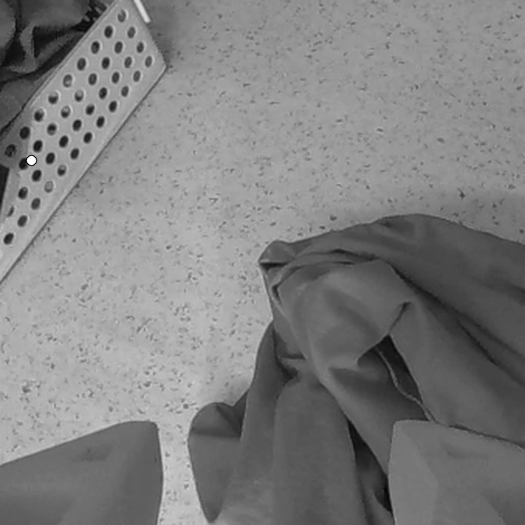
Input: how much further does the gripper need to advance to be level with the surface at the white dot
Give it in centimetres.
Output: about 30.5 centimeters
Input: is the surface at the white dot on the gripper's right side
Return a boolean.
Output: false
